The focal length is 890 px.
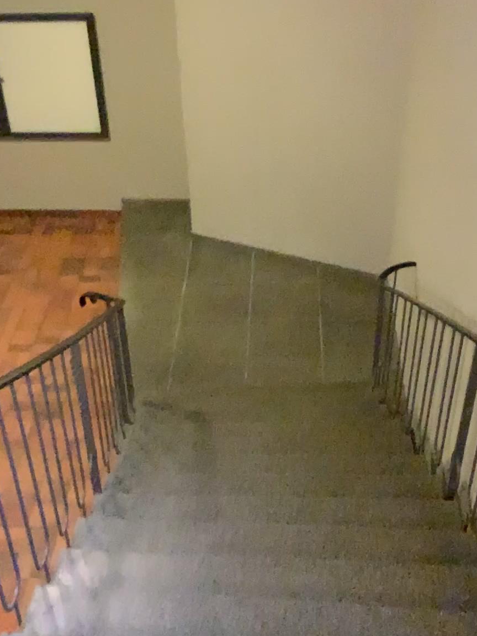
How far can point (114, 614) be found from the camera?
9.33ft

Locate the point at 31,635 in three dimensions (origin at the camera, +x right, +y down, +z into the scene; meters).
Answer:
(-0.64, 0.98, 2.68)

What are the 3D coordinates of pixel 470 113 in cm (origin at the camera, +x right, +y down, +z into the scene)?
(110, -97, 425)

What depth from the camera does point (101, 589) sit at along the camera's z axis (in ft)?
9.95

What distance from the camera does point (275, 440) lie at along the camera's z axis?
15.7 ft

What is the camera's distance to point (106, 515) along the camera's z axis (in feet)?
12.4

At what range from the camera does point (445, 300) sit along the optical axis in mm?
4656

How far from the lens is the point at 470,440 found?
12.4 ft

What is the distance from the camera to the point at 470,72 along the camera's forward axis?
14.0 ft

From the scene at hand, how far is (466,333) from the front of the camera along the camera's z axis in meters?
3.83

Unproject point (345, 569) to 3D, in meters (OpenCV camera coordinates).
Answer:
(0.40, 0.93, 3.25)

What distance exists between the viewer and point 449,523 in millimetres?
3744
